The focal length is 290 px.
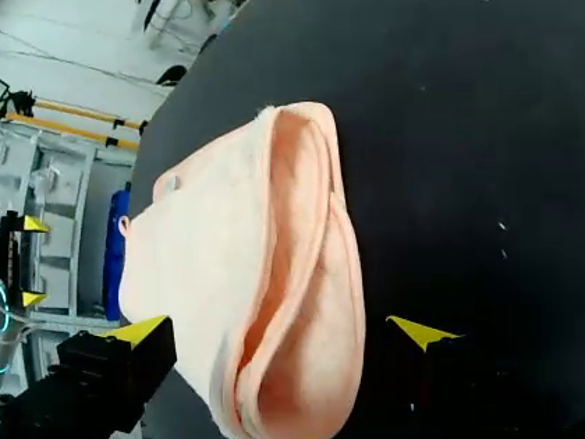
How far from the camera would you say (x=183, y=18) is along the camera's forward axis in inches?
76.69

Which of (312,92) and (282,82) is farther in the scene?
(282,82)

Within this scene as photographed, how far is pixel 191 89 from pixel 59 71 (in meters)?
2.18

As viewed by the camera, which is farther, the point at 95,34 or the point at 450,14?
the point at 95,34

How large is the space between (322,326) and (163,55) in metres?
2.63

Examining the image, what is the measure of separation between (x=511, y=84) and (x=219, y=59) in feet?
1.23

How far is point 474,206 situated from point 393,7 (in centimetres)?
13.0

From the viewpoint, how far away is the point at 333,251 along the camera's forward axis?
0.14m

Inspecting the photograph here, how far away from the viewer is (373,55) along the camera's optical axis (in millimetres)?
146

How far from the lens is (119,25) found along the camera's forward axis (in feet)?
5.74

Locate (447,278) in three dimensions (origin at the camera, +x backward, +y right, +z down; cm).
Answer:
(-10.2, 6.1, 2.3)

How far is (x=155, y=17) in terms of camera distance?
1.63m

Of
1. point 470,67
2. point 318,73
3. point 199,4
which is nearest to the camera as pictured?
point 470,67

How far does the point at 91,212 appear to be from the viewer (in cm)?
161.6

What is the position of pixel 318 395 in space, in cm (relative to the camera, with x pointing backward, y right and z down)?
(-11.4, 1.2, 7.8)

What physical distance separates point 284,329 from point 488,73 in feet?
0.47

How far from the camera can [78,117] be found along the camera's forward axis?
1.62 metres

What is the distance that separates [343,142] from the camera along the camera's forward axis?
0.16 m

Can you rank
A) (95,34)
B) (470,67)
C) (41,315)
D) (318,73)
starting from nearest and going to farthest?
1. (470,67)
2. (318,73)
3. (41,315)
4. (95,34)

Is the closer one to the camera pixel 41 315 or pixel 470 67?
pixel 470 67

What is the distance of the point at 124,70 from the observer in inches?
73.65

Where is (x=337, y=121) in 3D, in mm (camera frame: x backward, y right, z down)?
(-163, 27, -57)

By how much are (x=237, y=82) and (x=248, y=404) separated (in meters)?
0.29
